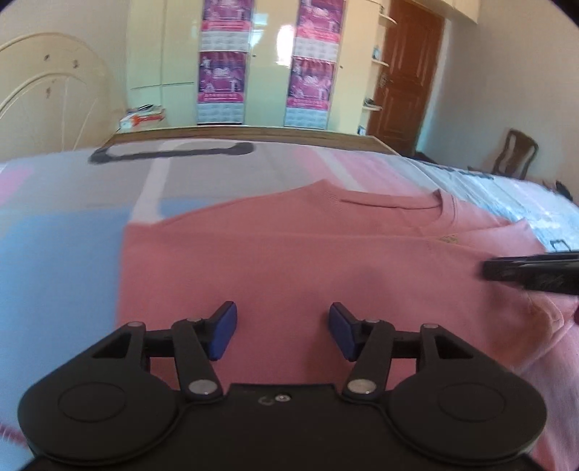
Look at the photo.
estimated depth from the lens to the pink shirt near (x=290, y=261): 0.19 meters.
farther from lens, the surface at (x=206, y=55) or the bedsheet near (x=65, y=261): The surface at (x=206, y=55).
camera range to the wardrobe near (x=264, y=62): 1.80 meters.
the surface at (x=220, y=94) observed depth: 1.90 meters.
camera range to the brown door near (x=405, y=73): 2.41 meters.
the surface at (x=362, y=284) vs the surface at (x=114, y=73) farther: The surface at (x=114, y=73).
